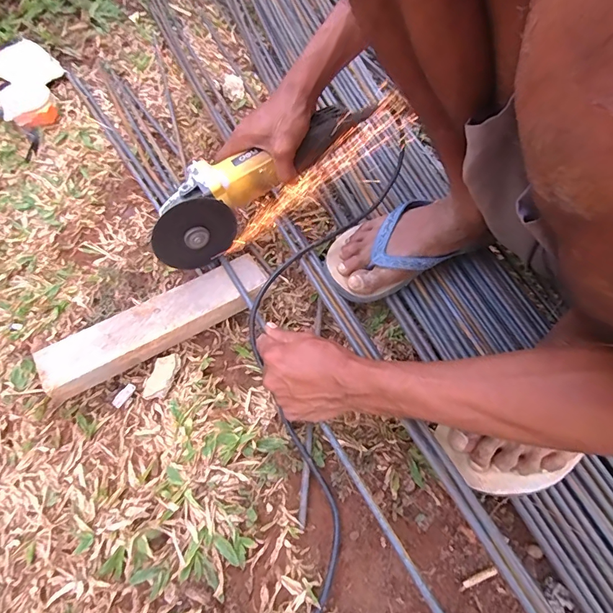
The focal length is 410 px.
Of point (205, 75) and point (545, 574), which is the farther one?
point (205, 75)

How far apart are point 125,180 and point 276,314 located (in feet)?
1.11

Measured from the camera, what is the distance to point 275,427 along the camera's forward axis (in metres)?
0.46

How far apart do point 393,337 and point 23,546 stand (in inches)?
18.37

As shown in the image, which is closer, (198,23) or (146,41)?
(146,41)

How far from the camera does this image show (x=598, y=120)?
9.8 centimetres

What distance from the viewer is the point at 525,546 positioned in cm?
41.0

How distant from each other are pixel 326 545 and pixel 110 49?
0.91 metres

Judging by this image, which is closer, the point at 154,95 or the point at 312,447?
the point at 312,447

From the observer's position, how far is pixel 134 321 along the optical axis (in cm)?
48.7

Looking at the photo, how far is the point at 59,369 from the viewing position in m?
0.45

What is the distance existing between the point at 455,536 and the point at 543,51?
436 mm

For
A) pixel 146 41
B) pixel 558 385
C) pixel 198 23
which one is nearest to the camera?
pixel 558 385

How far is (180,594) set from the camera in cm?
38.8

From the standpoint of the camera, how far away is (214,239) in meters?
0.50

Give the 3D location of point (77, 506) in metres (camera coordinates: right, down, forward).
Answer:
(-0.241, 0.211, 0.431)

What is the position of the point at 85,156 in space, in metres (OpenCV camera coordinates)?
(-0.352, -0.240, 0.652)

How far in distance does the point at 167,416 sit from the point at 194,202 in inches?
9.65

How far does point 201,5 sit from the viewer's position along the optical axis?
0.96 metres

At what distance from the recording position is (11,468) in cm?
45.7

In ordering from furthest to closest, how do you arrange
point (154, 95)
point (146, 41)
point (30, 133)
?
point (146, 41)
point (154, 95)
point (30, 133)

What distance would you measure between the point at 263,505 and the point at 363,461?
0.12m

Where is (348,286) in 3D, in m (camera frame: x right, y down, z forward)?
(0.052, -0.025, 0.505)
